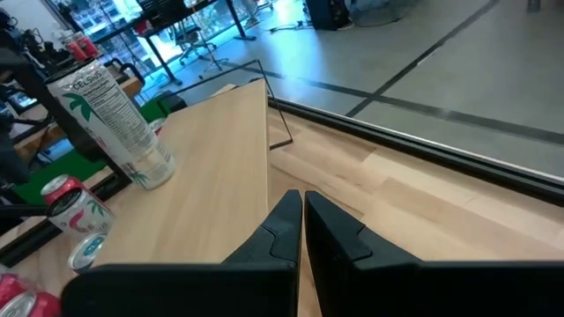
The silver can at column 86, row 249 is the goal: which vertical direction on screen gets the red can at column 30, row 305 there?
1: up
2: down
Answer: 1
Is the silver can at column 86, row 249 left or right of the fingertips from this viewpoint?
1: right
2: left
Answer: 2
Is the red can at column 30, row 305 positioned left of the gripper?
1: Yes
2: No
Answer: 1
